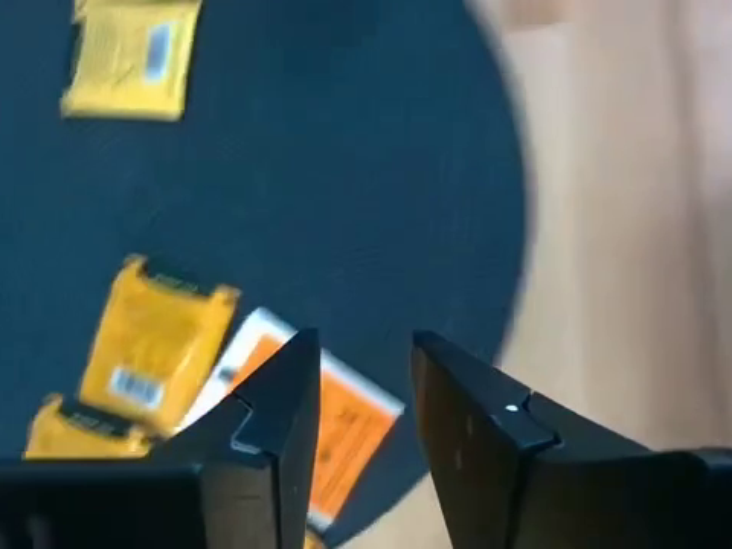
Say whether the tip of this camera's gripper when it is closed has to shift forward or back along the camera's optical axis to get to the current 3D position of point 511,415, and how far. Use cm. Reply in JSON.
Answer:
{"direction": "back", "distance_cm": 4.0}

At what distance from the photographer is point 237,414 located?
0.067 meters

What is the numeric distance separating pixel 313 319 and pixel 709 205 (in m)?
0.177

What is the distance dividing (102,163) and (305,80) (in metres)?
0.117

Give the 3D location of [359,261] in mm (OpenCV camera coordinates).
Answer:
(-4, -6, 232)

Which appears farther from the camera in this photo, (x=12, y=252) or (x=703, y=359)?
(x=12, y=252)

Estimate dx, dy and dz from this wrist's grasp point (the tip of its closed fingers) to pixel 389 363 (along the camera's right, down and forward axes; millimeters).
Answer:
(8, 23, 116)

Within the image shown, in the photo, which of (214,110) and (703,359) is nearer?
(703,359)

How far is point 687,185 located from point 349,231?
0.145 meters

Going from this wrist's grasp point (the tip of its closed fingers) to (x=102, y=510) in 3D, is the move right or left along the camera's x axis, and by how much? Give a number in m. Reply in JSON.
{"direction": "left", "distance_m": 0.020}

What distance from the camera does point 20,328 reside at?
0.252 m

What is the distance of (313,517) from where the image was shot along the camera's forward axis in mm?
222

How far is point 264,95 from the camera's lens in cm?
24.6

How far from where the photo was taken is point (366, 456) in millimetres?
222

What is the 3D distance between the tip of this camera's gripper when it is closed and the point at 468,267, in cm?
12.6

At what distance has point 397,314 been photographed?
0.747 feet

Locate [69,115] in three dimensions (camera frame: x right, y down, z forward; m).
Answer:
(-0.163, -0.088, 0.259)

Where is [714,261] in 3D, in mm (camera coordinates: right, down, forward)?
(144, -5, 215)

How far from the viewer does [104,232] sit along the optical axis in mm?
250

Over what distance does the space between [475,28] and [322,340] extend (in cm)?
16.4

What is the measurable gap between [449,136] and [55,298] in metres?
0.218

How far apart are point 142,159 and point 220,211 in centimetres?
5.4

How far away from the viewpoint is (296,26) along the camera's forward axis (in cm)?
24.7

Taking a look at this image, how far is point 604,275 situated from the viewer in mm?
220
